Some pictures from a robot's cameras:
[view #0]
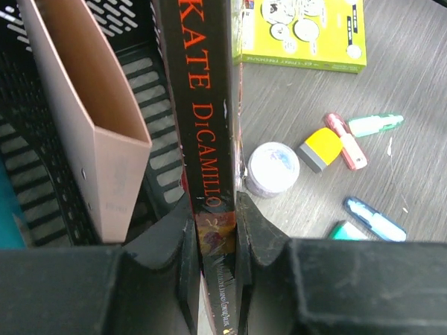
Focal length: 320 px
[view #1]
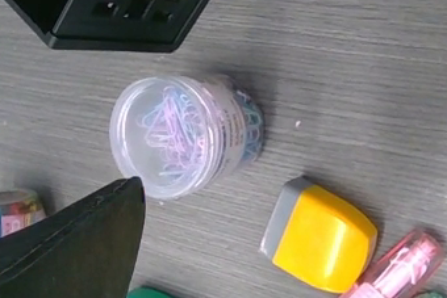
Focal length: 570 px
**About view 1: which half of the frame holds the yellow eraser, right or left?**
Right.

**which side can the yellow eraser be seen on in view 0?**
Right.

